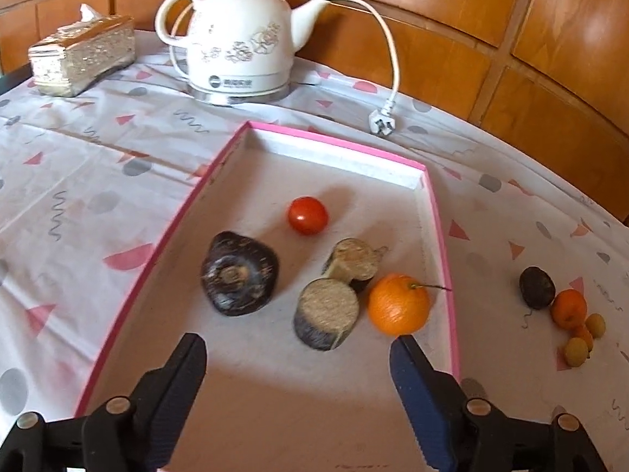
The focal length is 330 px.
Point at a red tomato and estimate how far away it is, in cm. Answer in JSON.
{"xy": [307, 214], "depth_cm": 24.0}
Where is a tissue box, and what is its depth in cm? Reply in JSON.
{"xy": [81, 52], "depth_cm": 36.3}
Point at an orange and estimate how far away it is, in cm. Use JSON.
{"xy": [397, 307], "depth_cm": 18.7}
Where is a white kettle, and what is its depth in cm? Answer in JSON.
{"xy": [244, 37], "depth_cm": 33.4}
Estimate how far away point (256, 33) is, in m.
0.334
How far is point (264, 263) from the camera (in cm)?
19.0
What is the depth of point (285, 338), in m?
0.194
